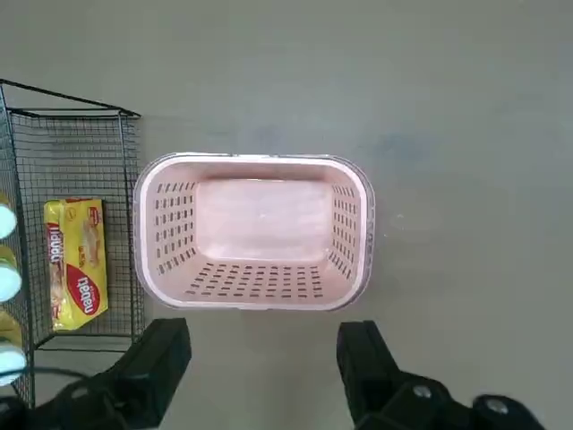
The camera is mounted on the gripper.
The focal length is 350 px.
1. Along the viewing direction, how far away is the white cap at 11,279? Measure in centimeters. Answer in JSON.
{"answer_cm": 36.7}
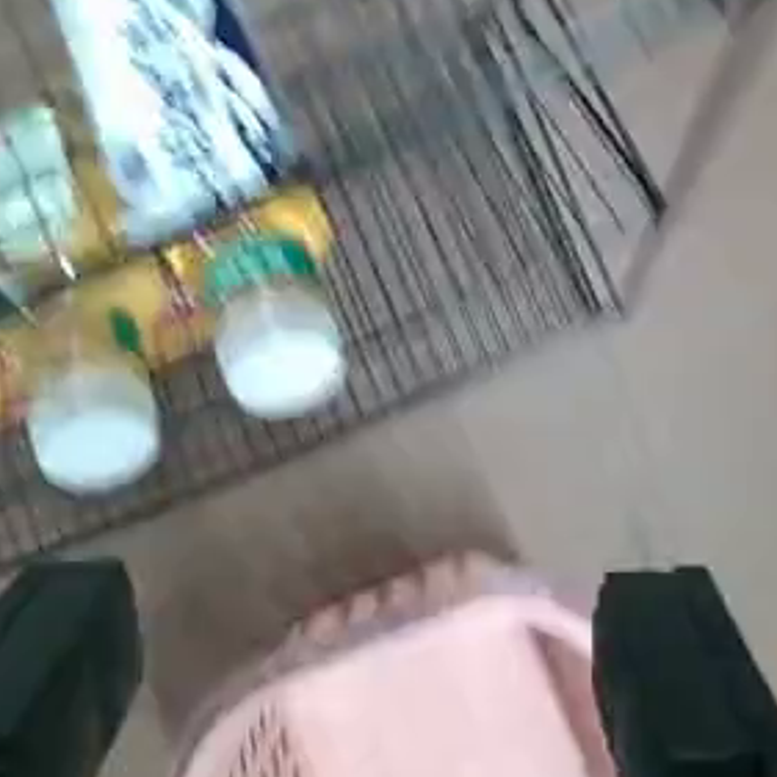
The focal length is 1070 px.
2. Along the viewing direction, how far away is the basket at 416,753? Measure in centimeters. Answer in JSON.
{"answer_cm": 59.5}
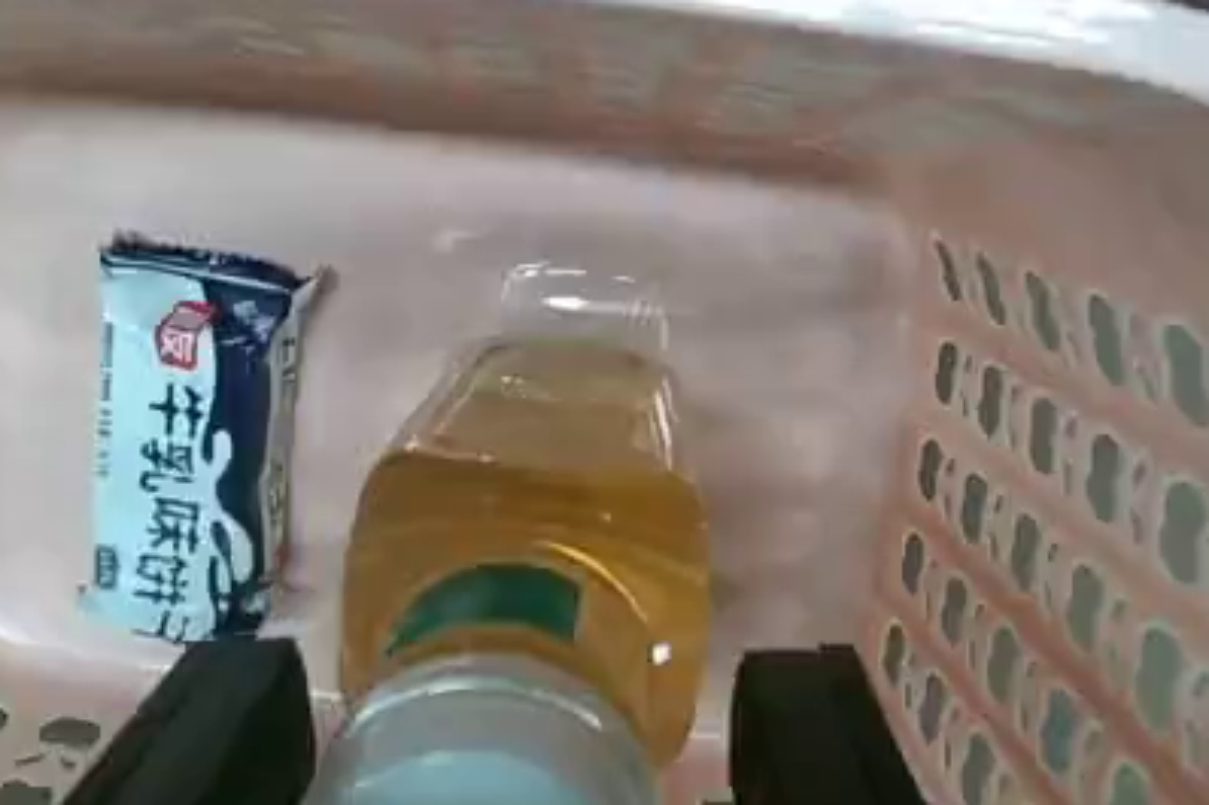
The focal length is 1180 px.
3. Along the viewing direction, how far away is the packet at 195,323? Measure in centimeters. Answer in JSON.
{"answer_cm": 25.7}
